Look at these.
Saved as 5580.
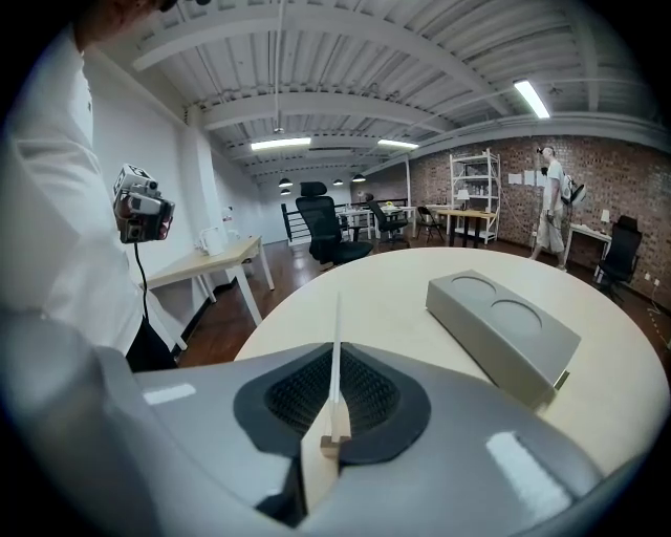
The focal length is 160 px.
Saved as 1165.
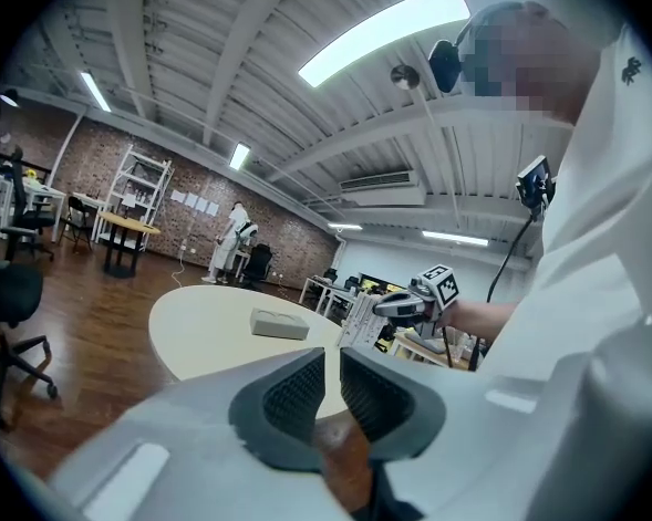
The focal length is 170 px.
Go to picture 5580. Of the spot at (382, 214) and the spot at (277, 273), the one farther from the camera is the spot at (382, 214).
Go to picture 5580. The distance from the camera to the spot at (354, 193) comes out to 6.08 m.
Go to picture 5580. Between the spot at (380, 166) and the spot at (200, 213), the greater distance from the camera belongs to the spot at (380, 166).
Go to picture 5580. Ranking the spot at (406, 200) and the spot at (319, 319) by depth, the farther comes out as the spot at (406, 200).
